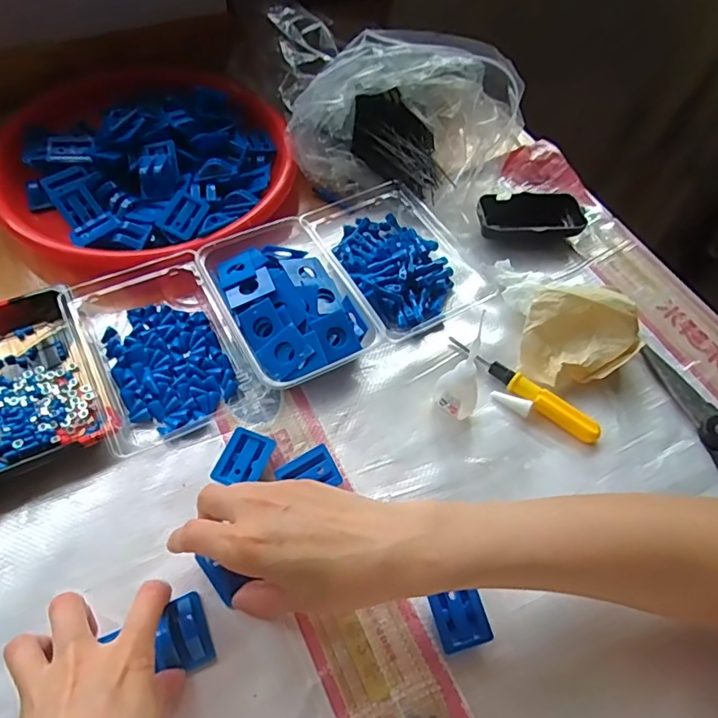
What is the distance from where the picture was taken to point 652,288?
0.53 meters

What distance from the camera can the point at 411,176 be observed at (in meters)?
0.56

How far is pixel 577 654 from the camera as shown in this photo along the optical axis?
1.157ft

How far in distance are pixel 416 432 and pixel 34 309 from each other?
0.35 meters

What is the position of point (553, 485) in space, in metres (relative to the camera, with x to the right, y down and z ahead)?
(0.151, 0.098, 0.411)

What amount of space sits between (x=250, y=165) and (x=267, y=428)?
1.024 feet

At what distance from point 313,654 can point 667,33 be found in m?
1.47

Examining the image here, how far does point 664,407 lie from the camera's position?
0.46 meters

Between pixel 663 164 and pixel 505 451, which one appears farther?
pixel 663 164

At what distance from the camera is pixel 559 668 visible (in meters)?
0.35

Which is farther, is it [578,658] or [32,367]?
[32,367]

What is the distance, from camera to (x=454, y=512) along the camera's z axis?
0.30 metres

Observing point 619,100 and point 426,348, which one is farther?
point 619,100

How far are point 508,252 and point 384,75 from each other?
226 millimetres

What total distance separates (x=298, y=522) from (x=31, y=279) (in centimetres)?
38.0

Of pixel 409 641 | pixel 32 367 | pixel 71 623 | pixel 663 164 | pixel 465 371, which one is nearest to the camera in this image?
pixel 71 623

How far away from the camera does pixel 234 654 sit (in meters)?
0.34

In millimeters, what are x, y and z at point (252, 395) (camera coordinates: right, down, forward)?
(-90, 31, 444)

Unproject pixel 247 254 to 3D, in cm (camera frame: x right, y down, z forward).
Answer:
(-10.3, -9.7, 49.0)

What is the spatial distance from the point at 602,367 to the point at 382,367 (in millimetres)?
192

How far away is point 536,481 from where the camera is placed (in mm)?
413

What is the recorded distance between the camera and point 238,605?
1.141 ft

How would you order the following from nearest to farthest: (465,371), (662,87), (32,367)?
1. (465,371)
2. (32,367)
3. (662,87)
